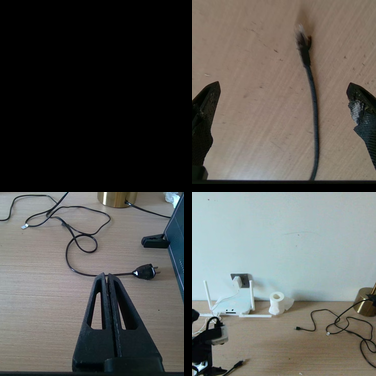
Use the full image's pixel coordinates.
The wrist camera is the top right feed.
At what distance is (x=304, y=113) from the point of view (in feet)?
0.632

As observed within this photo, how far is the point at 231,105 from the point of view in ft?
0.630

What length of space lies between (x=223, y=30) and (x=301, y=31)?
8.1cm

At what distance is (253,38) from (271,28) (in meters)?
0.022

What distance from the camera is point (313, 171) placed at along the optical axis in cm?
21.2

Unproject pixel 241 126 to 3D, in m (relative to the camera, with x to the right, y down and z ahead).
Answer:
(-0.053, 0.042, 0.199)

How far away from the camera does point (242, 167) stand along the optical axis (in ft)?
0.709

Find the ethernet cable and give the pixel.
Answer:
(314, 102)

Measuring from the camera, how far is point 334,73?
0.594 ft

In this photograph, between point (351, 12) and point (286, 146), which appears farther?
point (286, 146)

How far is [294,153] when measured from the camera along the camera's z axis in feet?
0.678

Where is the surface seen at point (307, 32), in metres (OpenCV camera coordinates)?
(0.024, -0.061, 0.171)

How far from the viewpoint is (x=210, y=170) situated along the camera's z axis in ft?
0.723

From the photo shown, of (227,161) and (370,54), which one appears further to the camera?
(227,161)

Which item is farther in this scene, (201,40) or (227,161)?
(227,161)

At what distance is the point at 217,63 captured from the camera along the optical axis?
180 mm

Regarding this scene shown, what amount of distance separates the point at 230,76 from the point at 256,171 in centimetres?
13.0

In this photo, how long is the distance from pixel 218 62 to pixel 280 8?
0.087 meters
